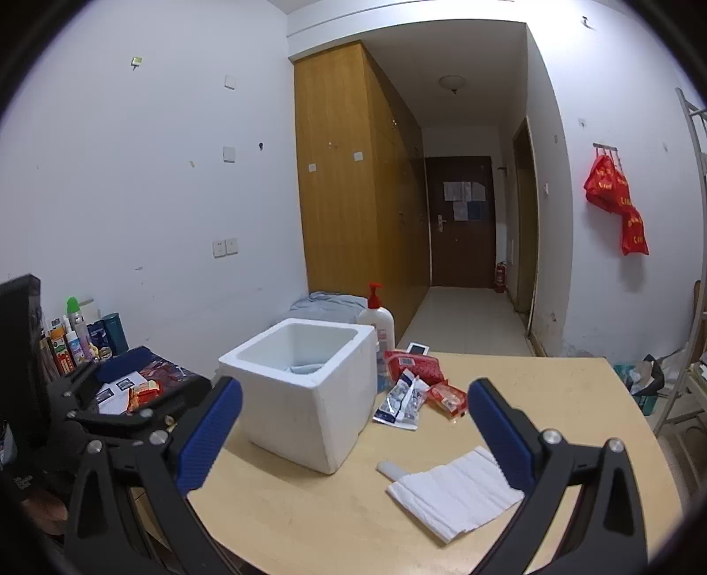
### The foam box at 300,389 and the table at 309,521: distance?
Measured point to point, the foam box at 300,389 and the table at 309,521 are 175 millimetres apart.

### The table at 309,521 or the spot at 337,281: which one is farther away from the camera?
Out of the table at 309,521 and the spot at 337,281, the one further from the camera is the spot at 337,281.

### What's the z-distance of the foam box at 300,389 from the camera?
From where the picture was taken, the foam box at 300,389 is about 282 millimetres away.

### Need depth of the spot at 420,342 from the camera.
From where the picture was taken, the spot at 420,342 is about 2388 millimetres away.

### Depth estimate for the folded tissue at 455,492, please.
The distance between the lens and the folded tissue at 455,492 is 262 millimetres.

